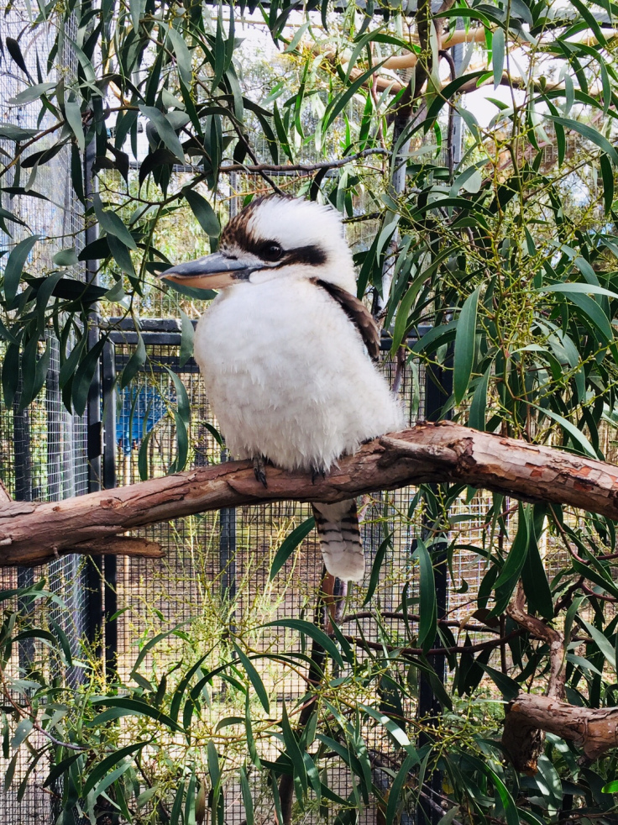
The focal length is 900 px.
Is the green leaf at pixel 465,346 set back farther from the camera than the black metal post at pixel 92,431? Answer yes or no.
no
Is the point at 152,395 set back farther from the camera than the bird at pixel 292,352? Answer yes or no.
yes
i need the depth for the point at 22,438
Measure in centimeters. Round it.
That's 115 cm.
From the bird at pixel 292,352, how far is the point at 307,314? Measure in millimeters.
Just about 40 mm.
